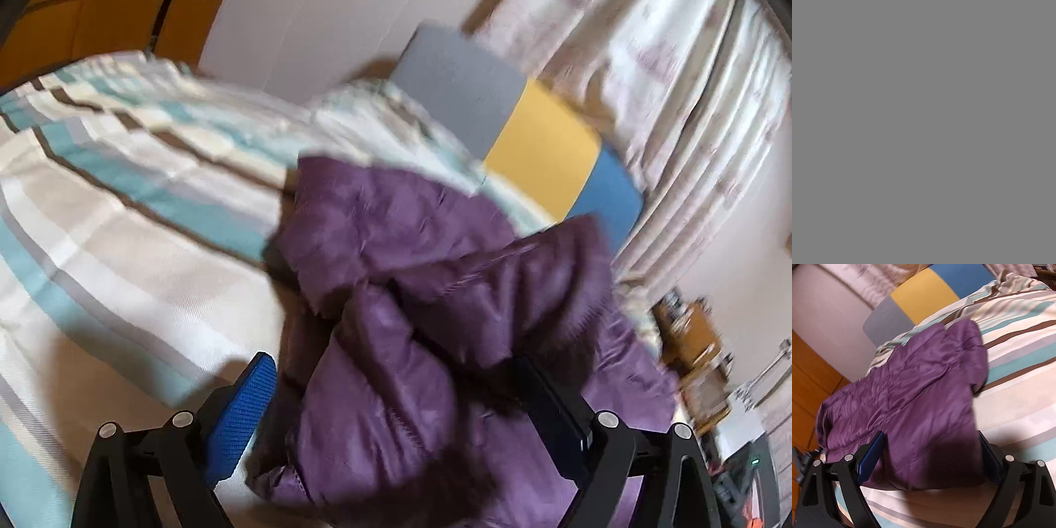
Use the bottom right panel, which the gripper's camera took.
Query: Which one is closer up, the spot at <896, 323> or the spot at <917, 494>?
Result: spot at <917, 494>
Query: How big is the depth gap between the spot at <862, 353> and the spot at <937, 454>? Measure in cm. Leave out the unit.
Result: 135.2
Query: Quick one: depth of the spot at <1026, 450>? Measure in cm. Leave out the unit.
Result: 7.0
Query: Please report the distance between the lens and the spot at <1005, 385>. Measure in cm. Leave out the unit.
Result: 12.0
Query: What's the distance to the spot at <958, 483> from the camera position? Measure in cm. Leave out the unit.
Result: 8.1
